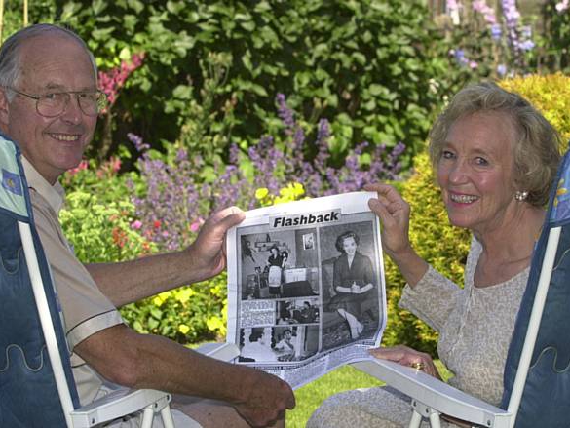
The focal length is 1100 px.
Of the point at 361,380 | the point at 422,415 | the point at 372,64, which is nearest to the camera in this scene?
the point at 422,415

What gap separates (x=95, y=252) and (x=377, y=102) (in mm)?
2941

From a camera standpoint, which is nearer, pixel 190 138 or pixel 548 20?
pixel 190 138

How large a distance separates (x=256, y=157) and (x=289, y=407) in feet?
12.0

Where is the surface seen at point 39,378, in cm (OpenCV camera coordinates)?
(-48, 32, 215)

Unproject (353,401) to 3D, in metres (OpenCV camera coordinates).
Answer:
(0.17, 0.48, 2.79)

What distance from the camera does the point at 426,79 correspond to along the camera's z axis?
25.5 feet

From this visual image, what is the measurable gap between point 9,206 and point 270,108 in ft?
17.6

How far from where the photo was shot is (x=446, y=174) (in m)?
2.75

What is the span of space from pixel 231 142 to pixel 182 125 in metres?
0.34

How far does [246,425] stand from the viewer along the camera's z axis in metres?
2.66

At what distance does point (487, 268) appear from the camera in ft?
9.13

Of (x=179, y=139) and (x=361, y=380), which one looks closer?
(x=361, y=380)

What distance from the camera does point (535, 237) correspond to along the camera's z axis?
2711 millimetres

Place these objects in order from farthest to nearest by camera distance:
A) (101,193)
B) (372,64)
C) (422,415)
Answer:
(372,64), (101,193), (422,415)

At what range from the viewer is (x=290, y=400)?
254cm

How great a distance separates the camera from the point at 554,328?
7.18ft

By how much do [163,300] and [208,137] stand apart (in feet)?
5.34

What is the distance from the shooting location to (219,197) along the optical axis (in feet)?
19.2

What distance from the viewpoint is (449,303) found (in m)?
2.90

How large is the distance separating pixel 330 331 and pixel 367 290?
0.45 ft

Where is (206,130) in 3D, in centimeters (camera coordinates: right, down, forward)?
(-51, -54, 703)
